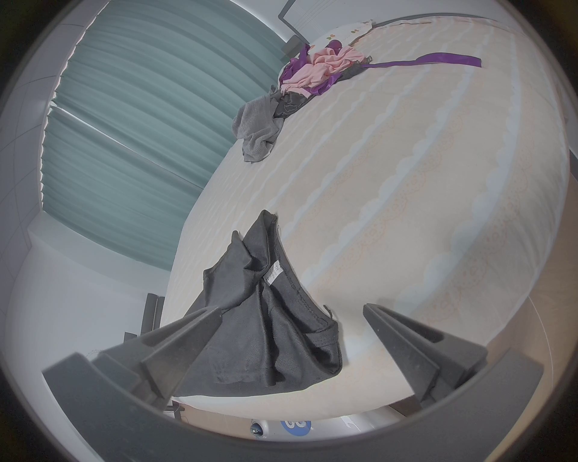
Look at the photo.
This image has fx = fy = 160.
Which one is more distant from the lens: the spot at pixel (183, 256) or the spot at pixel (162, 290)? The spot at pixel (162, 290).
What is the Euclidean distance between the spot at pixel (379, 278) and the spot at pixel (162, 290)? About 282.2 cm.
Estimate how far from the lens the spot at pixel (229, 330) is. About 19.2 cm.
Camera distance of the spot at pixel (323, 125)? About 25.2 cm.
